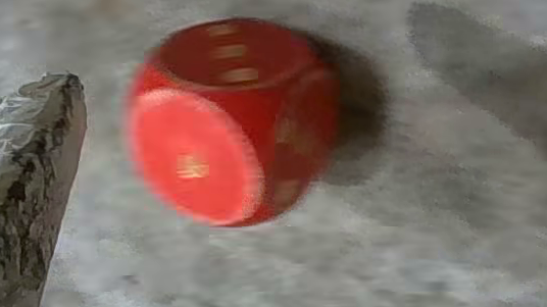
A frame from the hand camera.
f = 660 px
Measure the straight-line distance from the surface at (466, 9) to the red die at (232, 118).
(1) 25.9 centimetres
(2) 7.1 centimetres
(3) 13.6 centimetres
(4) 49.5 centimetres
2
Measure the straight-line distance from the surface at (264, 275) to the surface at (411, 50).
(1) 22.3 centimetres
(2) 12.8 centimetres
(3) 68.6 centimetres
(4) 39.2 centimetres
2
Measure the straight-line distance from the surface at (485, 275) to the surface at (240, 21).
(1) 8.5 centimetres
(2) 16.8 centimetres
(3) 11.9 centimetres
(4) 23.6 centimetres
3
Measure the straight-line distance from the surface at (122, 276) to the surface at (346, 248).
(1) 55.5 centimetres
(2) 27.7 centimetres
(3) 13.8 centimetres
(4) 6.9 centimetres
3
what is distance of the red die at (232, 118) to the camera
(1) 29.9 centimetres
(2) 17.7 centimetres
2
